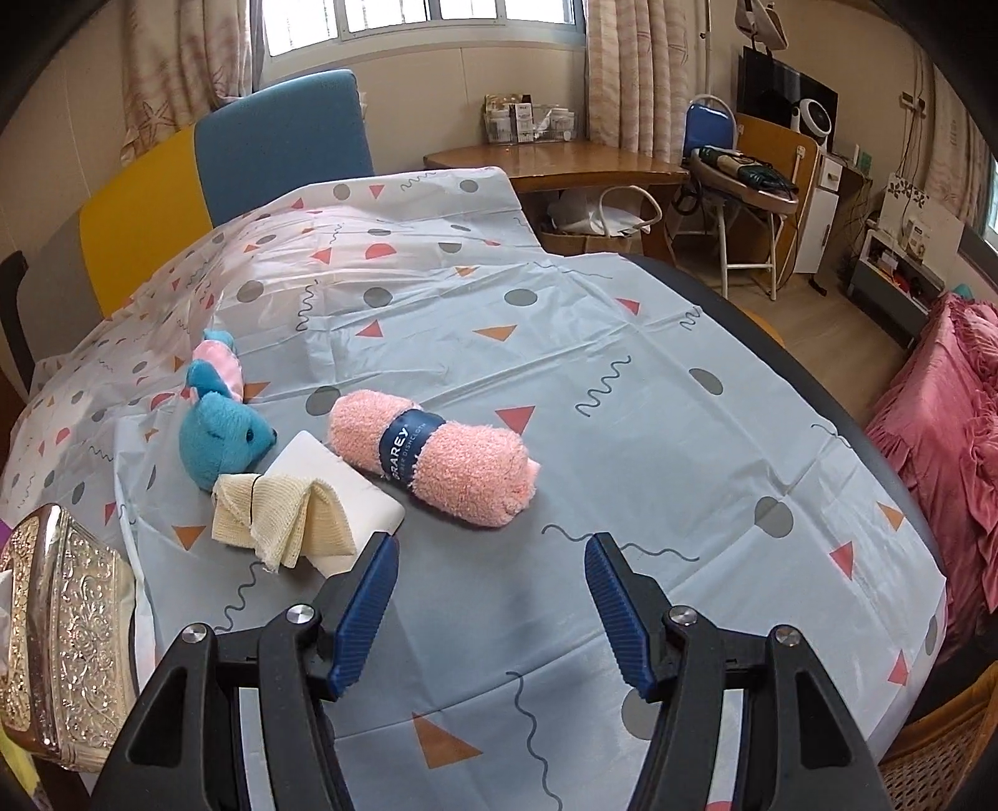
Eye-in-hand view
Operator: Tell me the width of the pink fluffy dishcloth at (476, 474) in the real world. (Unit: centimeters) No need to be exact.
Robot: 4
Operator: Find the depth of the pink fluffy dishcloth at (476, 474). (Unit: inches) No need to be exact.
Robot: 7
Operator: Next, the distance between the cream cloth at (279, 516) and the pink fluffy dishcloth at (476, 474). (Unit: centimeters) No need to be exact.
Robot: 10
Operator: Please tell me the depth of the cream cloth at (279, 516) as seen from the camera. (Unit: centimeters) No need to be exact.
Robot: 15
